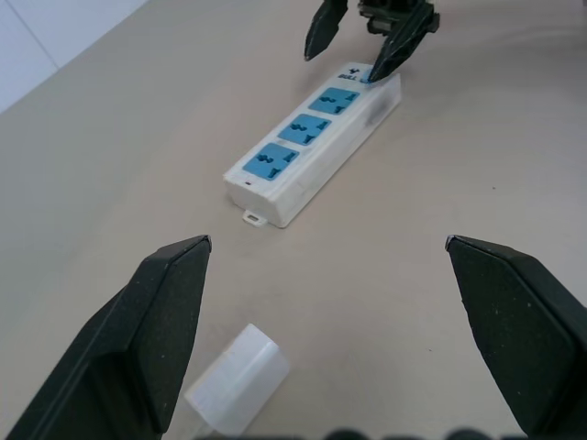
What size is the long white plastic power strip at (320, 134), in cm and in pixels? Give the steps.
Actual span ≈ 14.9 cm
Edge pixels: (245, 211), (371, 84)
Span in the image = √((371 - 245)² + (211 - 84)²) = 179 px
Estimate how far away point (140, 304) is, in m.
0.064
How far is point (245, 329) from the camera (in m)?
0.203
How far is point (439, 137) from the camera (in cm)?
29.0
